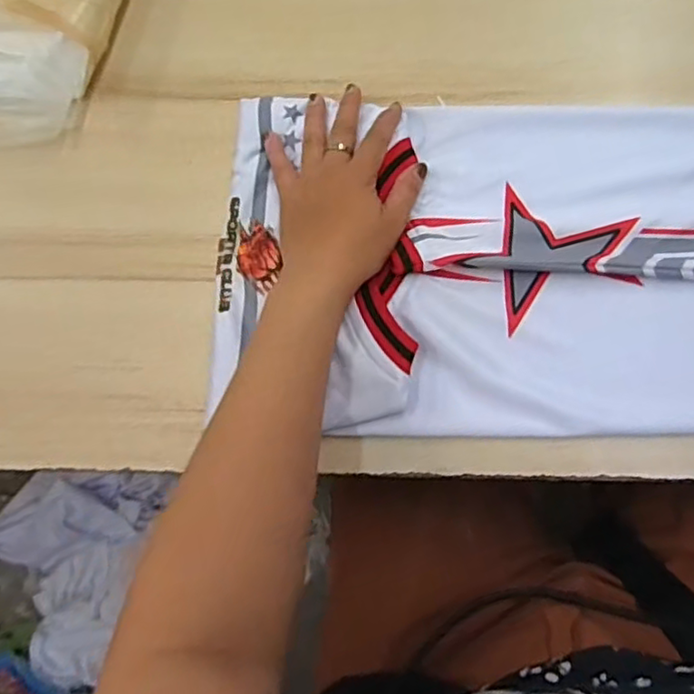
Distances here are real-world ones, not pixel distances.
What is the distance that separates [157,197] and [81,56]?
119mm

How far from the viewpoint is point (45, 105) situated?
0.499 metres

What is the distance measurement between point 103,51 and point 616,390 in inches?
18.46

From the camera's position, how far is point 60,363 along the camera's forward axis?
1.655 feet

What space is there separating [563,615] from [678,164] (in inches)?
12.65

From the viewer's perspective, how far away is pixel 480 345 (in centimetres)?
43.3

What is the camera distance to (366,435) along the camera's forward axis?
0.442m

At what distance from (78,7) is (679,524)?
2.000 ft

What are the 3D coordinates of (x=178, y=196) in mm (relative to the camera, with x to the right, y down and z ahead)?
(-129, -122, 516)

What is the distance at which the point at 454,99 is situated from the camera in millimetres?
470

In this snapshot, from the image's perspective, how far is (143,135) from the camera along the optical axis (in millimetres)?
525

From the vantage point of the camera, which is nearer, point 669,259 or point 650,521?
point 669,259

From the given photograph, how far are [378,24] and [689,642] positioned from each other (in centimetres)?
50.0

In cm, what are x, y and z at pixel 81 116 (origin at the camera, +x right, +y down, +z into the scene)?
(-20.8, -18.9, 52.9)

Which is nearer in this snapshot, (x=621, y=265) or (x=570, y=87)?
(x=621, y=265)

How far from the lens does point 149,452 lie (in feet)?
1.579

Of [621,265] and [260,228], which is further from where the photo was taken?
[260,228]

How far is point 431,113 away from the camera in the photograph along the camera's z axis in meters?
0.468

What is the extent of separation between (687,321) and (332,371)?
0.814ft

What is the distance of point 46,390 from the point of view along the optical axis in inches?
19.78

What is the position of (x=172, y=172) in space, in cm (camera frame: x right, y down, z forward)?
(-13.6, -14.2, 51.9)
